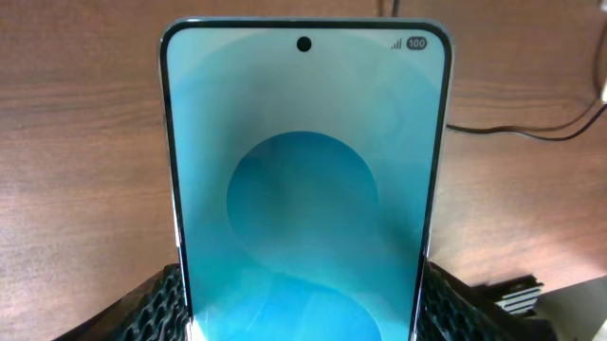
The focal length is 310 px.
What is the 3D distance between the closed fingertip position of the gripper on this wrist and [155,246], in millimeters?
246

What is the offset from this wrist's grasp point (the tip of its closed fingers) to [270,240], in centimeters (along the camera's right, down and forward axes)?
(-0.8, -1.4, -0.9)

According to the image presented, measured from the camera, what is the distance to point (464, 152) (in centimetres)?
36.4

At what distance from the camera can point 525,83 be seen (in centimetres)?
34.7

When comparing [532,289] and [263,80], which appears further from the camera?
[532,289]

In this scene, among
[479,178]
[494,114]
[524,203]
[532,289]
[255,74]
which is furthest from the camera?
[532,289]

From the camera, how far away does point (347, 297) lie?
91 millimetres

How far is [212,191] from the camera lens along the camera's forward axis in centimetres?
8.2

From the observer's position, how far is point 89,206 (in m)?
0.26

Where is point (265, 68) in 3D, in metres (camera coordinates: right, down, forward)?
(-0.009, -0.025, 0.075)

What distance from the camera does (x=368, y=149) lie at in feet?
0.26

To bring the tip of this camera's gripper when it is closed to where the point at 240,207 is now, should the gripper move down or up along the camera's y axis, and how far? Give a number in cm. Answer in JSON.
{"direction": "up", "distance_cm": 2.4}

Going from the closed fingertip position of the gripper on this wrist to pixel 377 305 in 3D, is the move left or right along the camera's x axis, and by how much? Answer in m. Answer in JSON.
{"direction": "right", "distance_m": 0.023}

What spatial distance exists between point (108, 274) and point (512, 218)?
525 millimetres

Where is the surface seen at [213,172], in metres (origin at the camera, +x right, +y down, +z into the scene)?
(-0.024, 0.001, 0.081)

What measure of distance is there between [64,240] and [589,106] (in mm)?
613

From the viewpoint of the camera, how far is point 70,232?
0.26 meters

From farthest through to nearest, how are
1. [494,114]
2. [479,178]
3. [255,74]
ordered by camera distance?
[479,178], [494,114], [255,74]

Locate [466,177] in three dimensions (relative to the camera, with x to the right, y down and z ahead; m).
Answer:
(0.204, 0.009, 0.385)

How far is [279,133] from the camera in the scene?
78mm

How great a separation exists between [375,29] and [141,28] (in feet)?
0.68

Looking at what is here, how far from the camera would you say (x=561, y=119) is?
15.53 inches

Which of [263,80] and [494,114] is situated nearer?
[263,80]

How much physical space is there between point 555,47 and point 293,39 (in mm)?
401

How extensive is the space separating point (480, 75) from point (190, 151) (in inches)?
13.36

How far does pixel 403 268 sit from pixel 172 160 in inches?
2.77

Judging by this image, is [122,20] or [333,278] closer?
[333,278]
